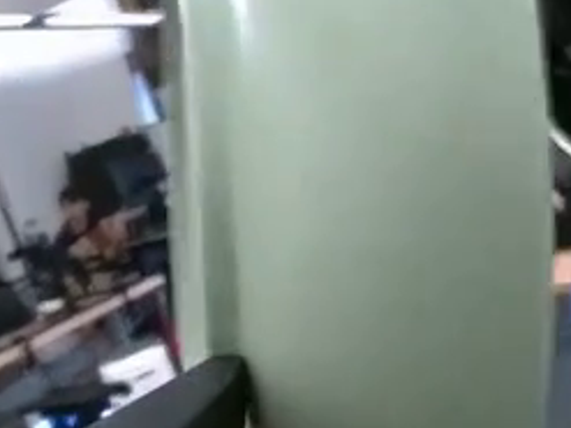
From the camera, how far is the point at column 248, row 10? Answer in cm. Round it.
Roughly 9 cm
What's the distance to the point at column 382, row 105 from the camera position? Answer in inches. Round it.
Roughly 3 in
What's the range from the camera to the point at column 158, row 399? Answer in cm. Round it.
Roughly 9 cm
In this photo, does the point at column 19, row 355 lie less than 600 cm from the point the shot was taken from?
Yes
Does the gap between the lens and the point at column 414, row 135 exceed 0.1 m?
No
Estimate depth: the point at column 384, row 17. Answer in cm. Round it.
Roughly 9 cm
